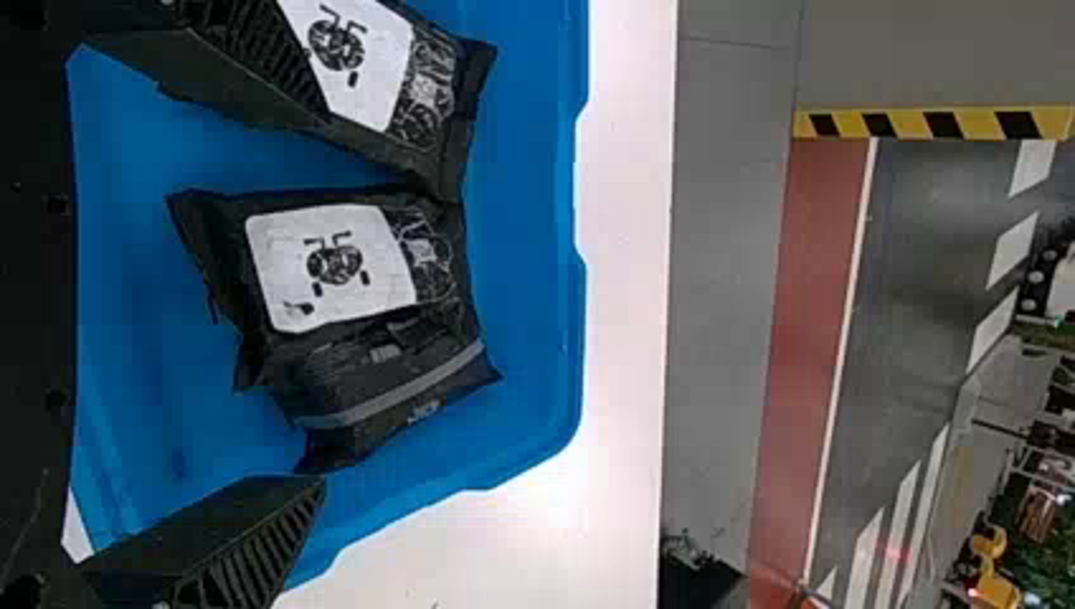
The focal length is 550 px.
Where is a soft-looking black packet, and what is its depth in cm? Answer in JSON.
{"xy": [333, 267], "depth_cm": 24.6}
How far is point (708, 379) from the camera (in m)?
2.132
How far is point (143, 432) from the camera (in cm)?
24.3
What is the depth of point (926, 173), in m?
3.393
